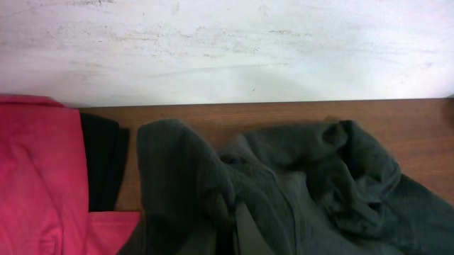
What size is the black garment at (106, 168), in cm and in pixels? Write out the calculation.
Physical size ~ 12.3 cm
Opposite edges: (104, 118), (108, 210)
Size in pixels = sqrt((108 - 104)**2 + (210 - 118)**2) = 92 px
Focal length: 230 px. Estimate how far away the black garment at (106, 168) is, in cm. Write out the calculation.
Distance = focal length * physical size / size in pixels = 230 * 12.3 / 92 = 30.8 cm
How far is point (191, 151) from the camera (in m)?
0.112
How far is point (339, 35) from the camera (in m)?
0.269
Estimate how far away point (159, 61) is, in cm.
26.9
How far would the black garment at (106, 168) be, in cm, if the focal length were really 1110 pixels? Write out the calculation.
Distance = focal length * physical size / size in pixels = 1110 * 12.3 / 92 = 148.4 cm
